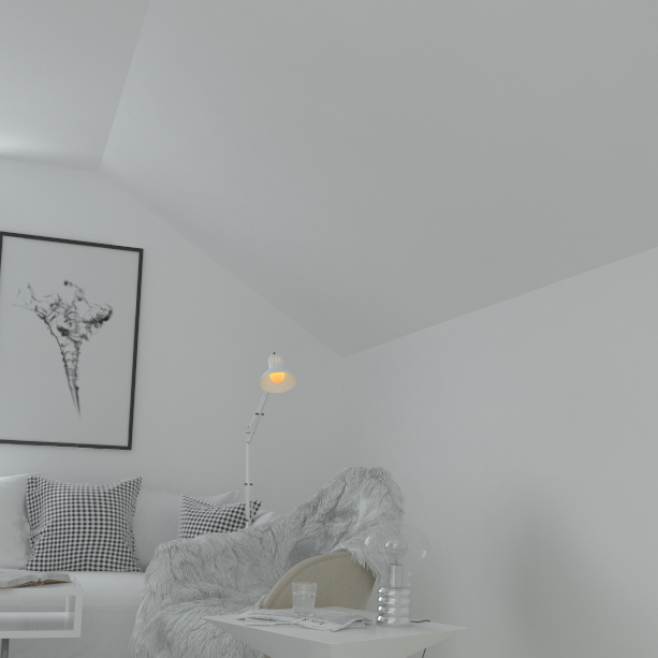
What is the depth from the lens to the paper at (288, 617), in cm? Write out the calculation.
Edge pixels: (239, 619), (374, 620)
Physical size parallel to the image plane ≈ 36.0 cm
Size in pixels = √((374 − 239)² + (620 − 619)²) = 135 px
Focal length ≈ 950 px
Depth = focal length × physical size ÷ size in pixels = 950 × 36.0 ÷ 135 = 253.3 cm
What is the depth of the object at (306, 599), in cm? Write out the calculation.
Edge pixels: (304, 582), (304, 616)
Physical size parallel to the image plane ≈ 9.3 cm
Size in pixels = 616 − 582 = 34 px
Depth = focal length × physical size ÷ size in pixels = 950 × 9.3 ÷ 34 = 259.9 cm
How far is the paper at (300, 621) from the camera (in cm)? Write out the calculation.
Edge pixels: (244, 621), (367, 622)
Physical size parallel to the image plane ≈ 33.1 cm
Size in pixels = √((367 − 244)² + (622 − 621)²) = 123 px
Depth = focal length × physical size ÷ size in pixels = 950 × 33.1 ÷ 123 = 255.7 cm
